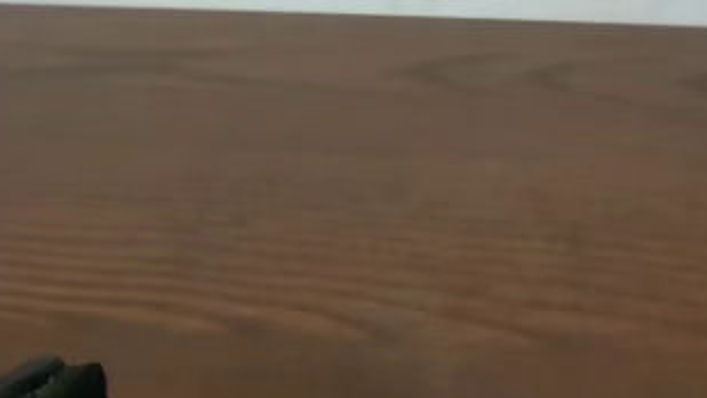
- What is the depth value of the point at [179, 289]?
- 35.9 cm.
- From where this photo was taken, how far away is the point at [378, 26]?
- 59.1 cm.
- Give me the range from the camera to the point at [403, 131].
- 46.1 cm.
